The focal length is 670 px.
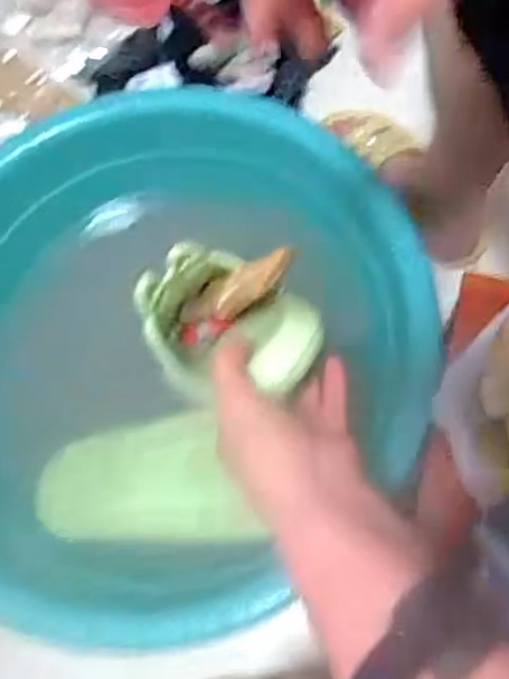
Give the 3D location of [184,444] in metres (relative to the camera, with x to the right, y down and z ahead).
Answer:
(-0.056, 0.086, 0.576)

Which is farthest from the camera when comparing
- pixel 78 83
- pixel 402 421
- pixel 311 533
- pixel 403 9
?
pixel 78 83

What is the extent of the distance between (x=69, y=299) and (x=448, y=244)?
439mm

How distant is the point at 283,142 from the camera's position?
604 mm

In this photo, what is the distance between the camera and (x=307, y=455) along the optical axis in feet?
1.129

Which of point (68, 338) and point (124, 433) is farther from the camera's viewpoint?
point (68, 338)

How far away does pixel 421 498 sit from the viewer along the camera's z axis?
1.570 ft

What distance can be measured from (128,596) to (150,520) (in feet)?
0.201

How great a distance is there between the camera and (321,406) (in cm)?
41.1

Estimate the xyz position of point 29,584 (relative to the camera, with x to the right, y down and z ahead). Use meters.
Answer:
(-0.166, 0.183, 0.544)

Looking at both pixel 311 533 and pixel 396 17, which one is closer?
pixel 396 17

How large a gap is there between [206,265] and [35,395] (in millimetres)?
398

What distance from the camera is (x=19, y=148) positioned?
597mm

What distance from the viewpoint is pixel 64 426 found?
2.707ft

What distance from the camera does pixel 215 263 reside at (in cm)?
49.6

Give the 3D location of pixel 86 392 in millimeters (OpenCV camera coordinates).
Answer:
(-197, 60, 836)

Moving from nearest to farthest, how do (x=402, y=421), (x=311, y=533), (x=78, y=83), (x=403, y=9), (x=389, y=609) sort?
(x=403, y=9) < (x=389, y=609) < (x=311, y=533) < (x=402, y=421) < (x=78, y=83)

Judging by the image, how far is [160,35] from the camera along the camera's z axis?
80.4cm

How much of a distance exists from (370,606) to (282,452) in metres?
0.093

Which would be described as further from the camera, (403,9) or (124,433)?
(124,433)

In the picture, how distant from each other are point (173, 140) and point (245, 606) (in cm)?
40.6

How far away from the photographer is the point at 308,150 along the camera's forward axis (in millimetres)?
600

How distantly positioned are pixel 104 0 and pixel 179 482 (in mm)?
593
